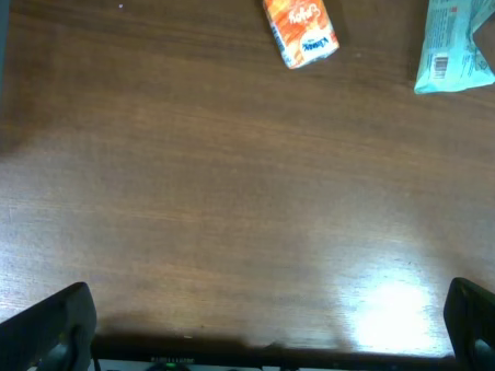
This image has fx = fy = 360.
The up/down offset of the orange carton at (297, 13) from the tool axis, in the gripper frame, is six centimetres up.
The fingertips would come level with the orange carton at (297, 13) after a forward move of thirty centimetres.
